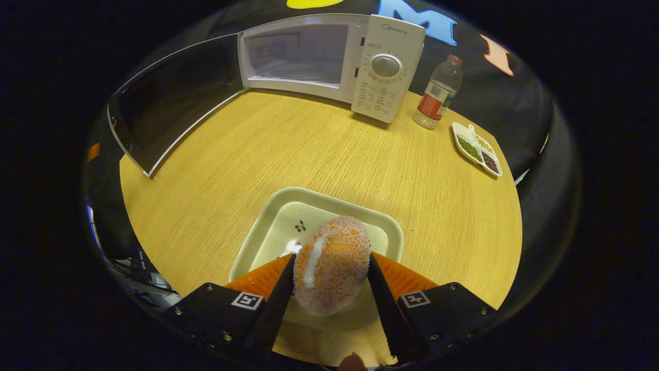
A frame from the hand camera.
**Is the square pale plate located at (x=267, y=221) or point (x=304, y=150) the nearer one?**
square pale plate located at (x=267, y=221)

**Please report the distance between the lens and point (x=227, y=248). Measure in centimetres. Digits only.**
14.9

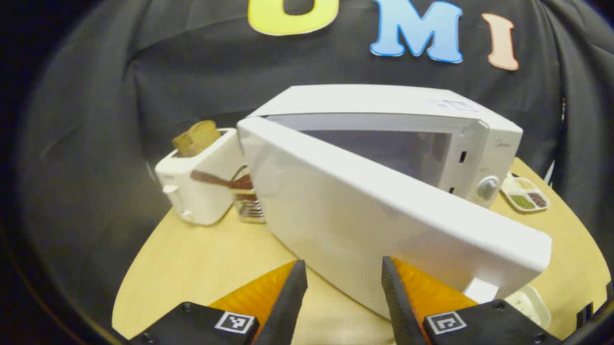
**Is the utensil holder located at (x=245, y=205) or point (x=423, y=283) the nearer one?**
point (x=423, y=283)

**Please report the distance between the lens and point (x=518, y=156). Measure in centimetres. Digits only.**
65.0

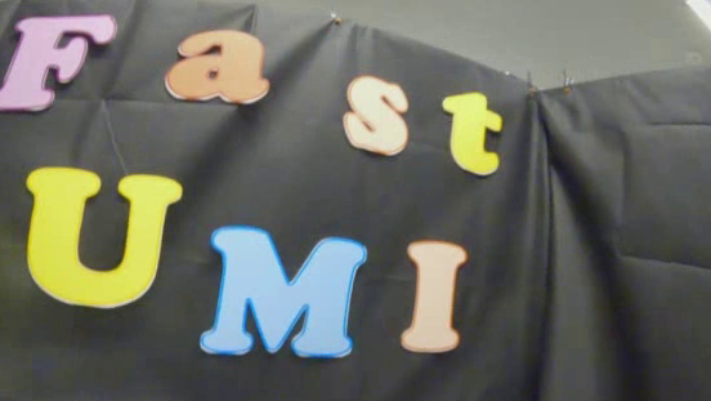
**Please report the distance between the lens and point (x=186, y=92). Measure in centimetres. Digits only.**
92.1

